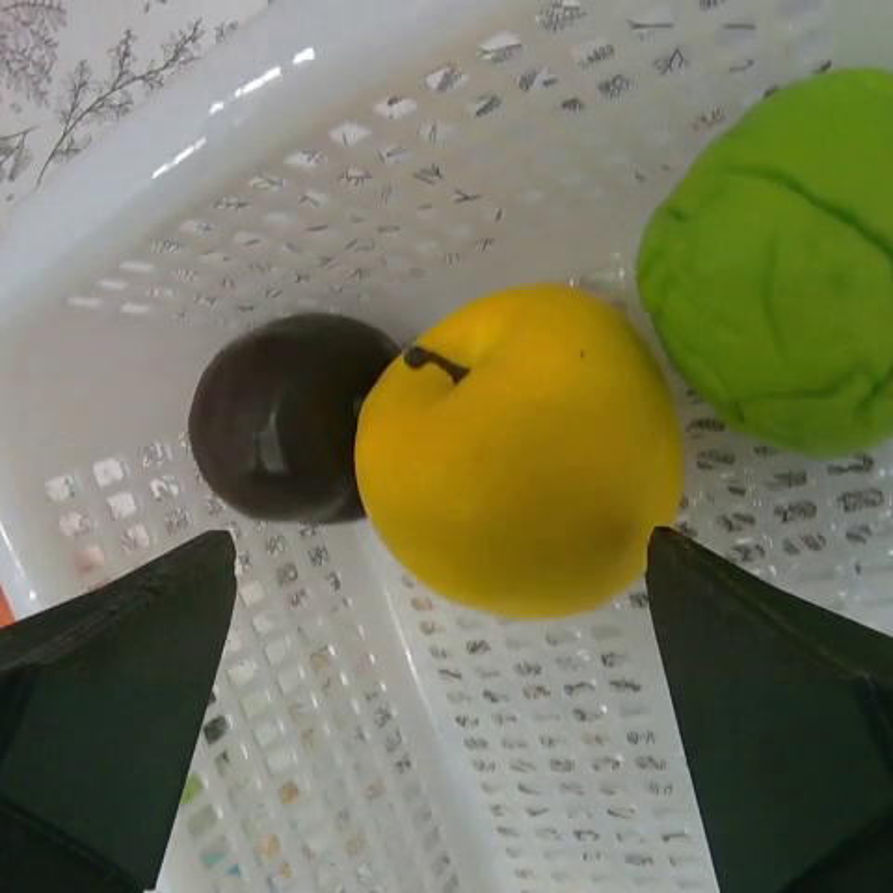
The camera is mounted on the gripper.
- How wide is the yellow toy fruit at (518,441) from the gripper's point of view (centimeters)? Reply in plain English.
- About 7.2 centimeters across.
